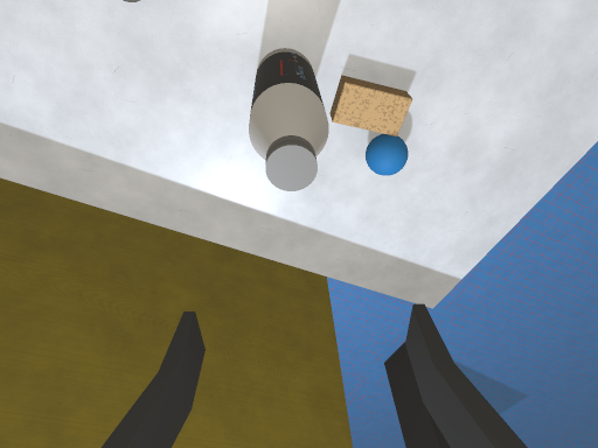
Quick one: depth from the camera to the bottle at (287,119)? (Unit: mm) 229 millimetres
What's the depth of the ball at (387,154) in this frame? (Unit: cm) 36.5 centimetres
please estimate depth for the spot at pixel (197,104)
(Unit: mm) 366 millimetres
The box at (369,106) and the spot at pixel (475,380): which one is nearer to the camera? the box at (369,106)
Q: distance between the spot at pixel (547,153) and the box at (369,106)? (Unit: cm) 22.3 centimetres
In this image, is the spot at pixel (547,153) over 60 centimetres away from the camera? no
